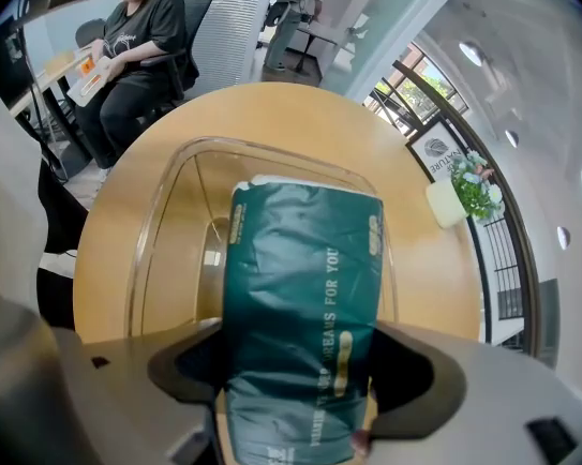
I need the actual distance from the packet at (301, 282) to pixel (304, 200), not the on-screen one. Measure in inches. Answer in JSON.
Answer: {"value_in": 1.7}
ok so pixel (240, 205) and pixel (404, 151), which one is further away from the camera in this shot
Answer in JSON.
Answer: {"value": "pixel (404, 151)"}
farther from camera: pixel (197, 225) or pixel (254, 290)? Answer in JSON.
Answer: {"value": "pixel (197, 225)"}
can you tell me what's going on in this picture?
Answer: a gripper is holding a dark green package over a clear plastic bin on a round wooden table, with people and office furniture in the background.
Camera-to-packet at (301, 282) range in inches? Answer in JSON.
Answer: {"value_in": 3.0}
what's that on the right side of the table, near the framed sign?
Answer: it's a small potted plant with green leaves and some pale flowers in a whitish pot.
